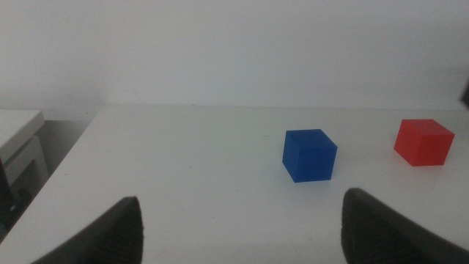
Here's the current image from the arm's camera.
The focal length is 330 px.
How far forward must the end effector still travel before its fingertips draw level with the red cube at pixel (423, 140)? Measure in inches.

13.3 in.

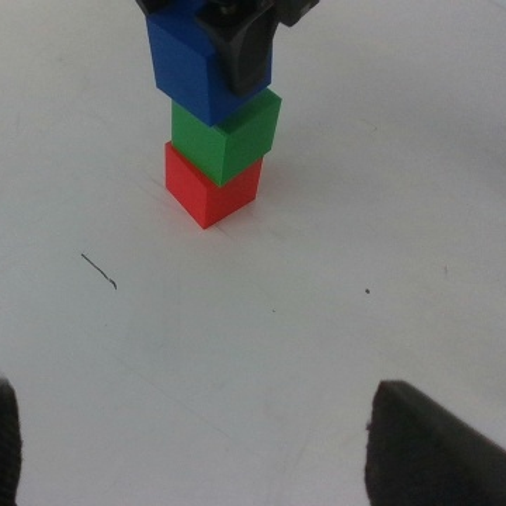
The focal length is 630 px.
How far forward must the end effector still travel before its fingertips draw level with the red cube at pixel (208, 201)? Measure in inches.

13.0 in.

